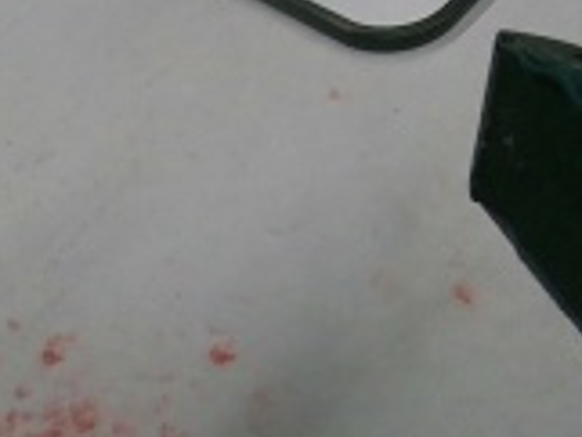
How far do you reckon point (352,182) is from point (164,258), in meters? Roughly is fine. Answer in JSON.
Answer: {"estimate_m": 0.04}
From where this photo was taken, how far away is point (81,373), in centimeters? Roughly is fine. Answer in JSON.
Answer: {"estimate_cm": 15}
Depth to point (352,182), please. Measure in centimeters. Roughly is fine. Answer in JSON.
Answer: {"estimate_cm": 17}
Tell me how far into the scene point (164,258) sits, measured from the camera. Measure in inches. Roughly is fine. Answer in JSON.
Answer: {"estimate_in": 6}
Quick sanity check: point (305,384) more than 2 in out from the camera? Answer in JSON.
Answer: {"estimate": true}
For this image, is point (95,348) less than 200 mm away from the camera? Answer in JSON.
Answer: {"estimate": true}
